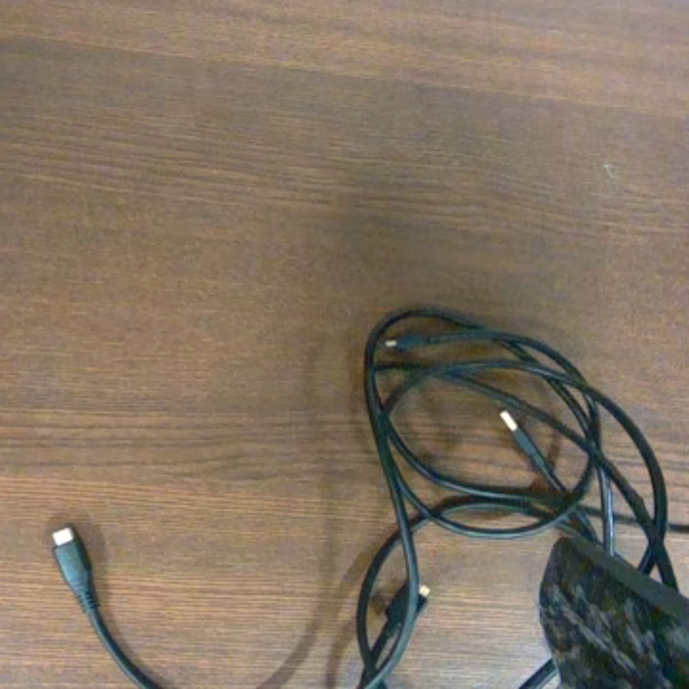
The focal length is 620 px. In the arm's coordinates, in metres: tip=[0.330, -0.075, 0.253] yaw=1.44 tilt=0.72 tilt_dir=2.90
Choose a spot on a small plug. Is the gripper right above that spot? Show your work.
Small plug: pixel (67, 546)
Spot straight below the gripper: (207, 527)
Error right in the picture ~ -0.074 m
Error up in the picture ~ -0.011 m
Picture right, in the arm's axes = (cos(yaw), sin(yaw)) = (cos(1.44), sin(1.44)) = (0.130, 0.991)
Picture up, in the arm's axes = (-sin(yaw), cos(yaw)) = (-0.991, 0.130)
Move = error right * picture right + error up * picture up = -0.074 * (0.130, 0.991) + (-0.011) * (-0.991, 0.130) = (0.001, -0.075) m
New position = tip + move = (0.330, -0.075) + (0.001, -0.075) = (0.331, -0.150) m
Distance to move = sqrt(0.001**2 + (-0.075)**2) = 0.075 m
Lined up (within 0.02 m)? 0.075 >= 0.02, so no
